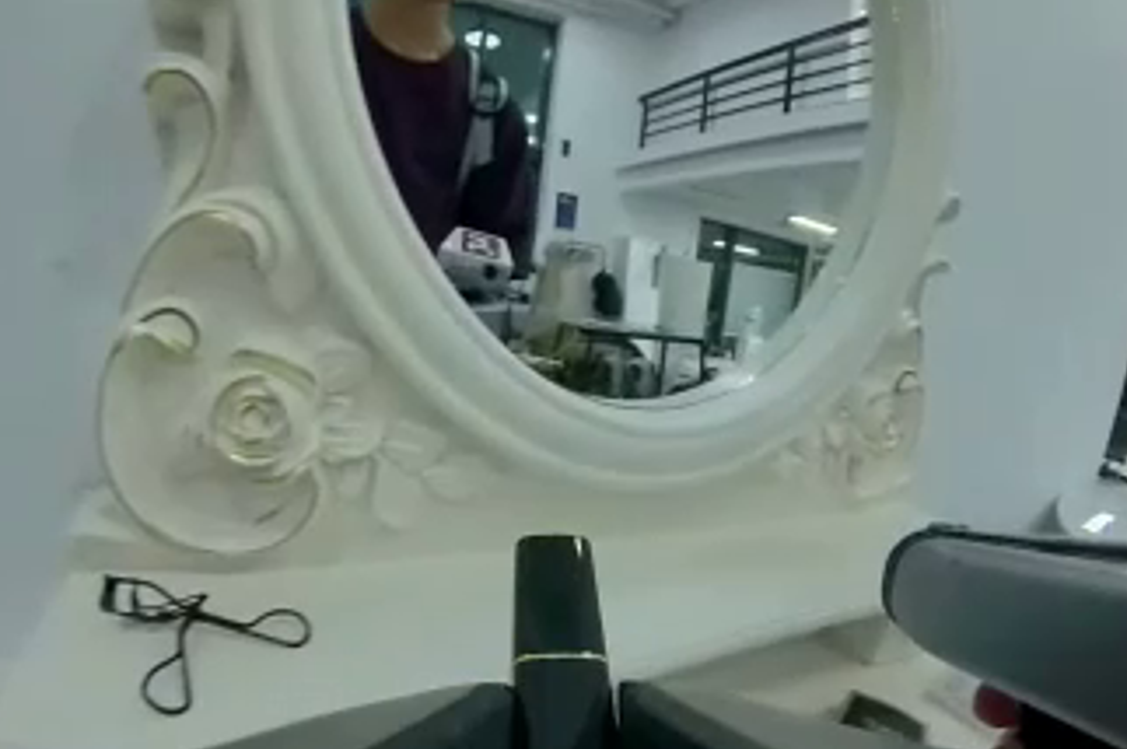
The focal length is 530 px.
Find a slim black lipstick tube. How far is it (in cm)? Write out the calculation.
Position in the image: (554, 666)
Endpoints: (516, 692), (614, 690)
Span in pixels = √((614 − 516)² + (692 − 690)²) = 98 px
Physical span ≈ 2.0 cm
Distance from the camera = focal length × physical span ÷ span in pixels = 530 × 2.0 ÷ 98 = 10.8 cm
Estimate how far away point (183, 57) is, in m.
0.18
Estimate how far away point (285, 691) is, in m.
0.20
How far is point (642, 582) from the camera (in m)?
0.34
